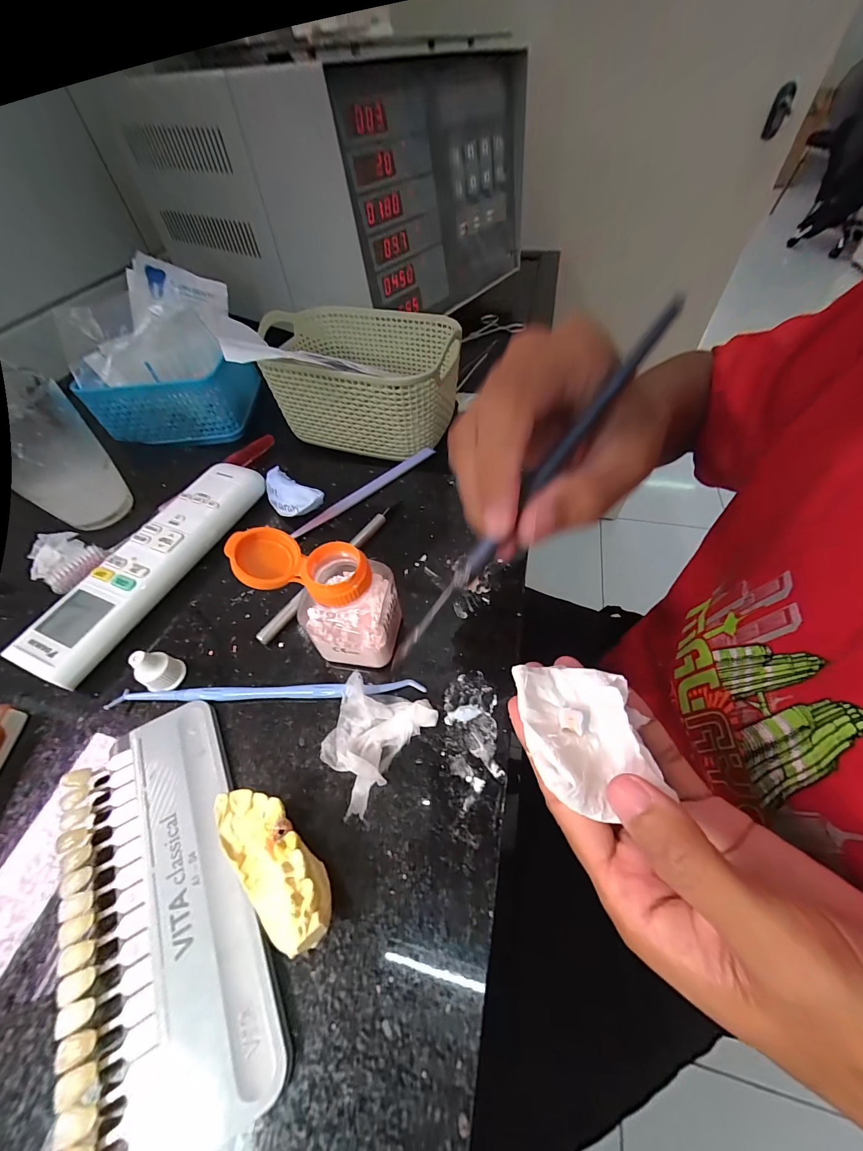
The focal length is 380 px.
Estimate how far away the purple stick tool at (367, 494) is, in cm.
29.2
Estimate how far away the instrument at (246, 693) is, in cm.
20.1
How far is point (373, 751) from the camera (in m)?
0.18
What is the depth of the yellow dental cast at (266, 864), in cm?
14.9
